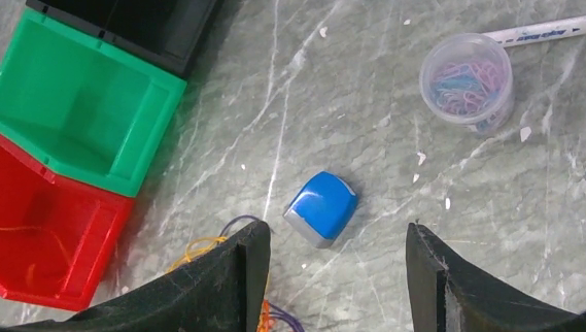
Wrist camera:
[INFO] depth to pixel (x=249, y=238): 12.8cm.
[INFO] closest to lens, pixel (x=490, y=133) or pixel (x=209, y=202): Pixel (x=490, y=133).
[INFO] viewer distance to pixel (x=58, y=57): 51.2cm.
